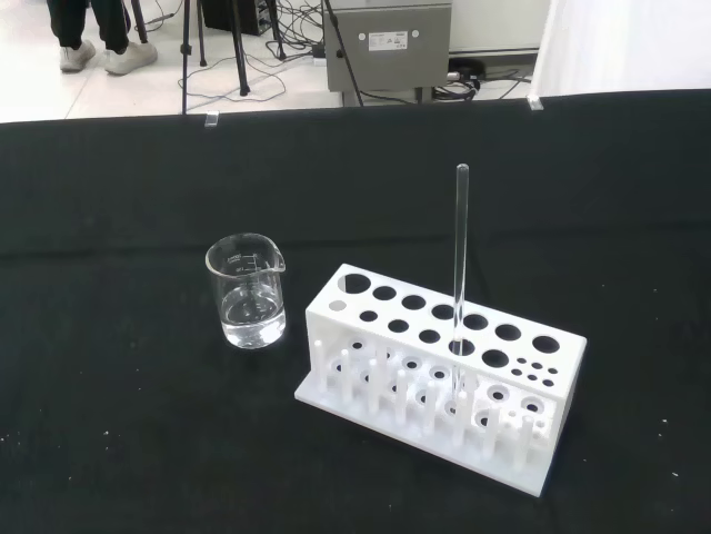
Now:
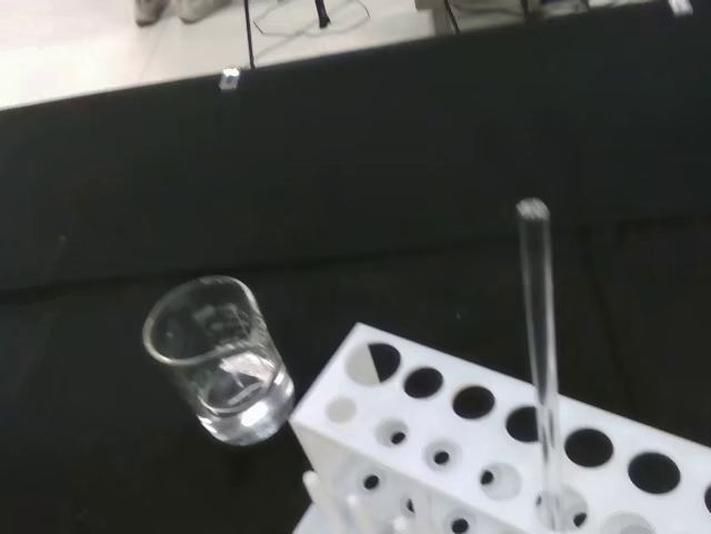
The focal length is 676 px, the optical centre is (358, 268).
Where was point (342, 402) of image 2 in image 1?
[337, 302]
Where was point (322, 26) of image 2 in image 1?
[243, 94]
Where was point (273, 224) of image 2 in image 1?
[259, 220]
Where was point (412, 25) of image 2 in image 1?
[324, 100]
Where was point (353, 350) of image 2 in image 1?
[342, 277]
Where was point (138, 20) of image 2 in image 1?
[63, 67]
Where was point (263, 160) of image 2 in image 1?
[247, 179]
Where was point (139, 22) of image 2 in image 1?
[64, 69]
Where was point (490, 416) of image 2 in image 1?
[423, 308]
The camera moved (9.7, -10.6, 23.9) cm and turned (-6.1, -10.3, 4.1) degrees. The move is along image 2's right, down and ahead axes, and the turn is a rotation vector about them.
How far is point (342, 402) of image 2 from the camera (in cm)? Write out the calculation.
In image 1: (337, 302)
Lens distortion: small
With the camera's turn undone = (337, 302) rotated by (6.1, 10.3, -4.1) degrees = (459, 227)
Parallax in y = 227 - 402 = -175 px
Pixels from centre = 227 - 268 = -41 px
Depth = (focal length · move down - pixels from centre · move ahead) / parallax = (676 · (-10.6) - (-41) · 23.9) / (-175) = (-7165.6 - (-979.9)) / (-175) = -6185.7 / (-175) = 35.3 cm
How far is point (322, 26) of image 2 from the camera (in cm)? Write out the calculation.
In image 1: (243, 94)
Lens distortion: small
With the camera's turn undone = (243, 94) rotated by (6.1, 10.3, -4.1) degrees = (349, 23)
Parallax in x = 349 - 322 = 27 px
Pixels from centre = 349 - 358 = -9 px
Depth = (focal length · move right - pixels from centre · move ahead) / parallax = (676 · 9.7 - (-9) · 23.9) / 27 = (6557.2 - (-215.1)) / 27 = 6772.3 / 27 = 250.8 cm
